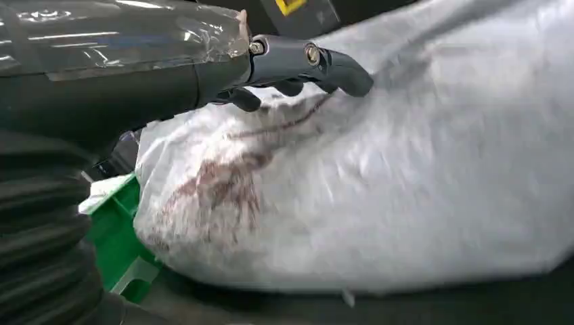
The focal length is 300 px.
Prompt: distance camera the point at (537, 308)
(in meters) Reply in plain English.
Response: Seen from the camera, the point at (537, 308) lies at a depth of 0.087 meters.

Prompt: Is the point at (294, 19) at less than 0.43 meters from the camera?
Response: Yes.

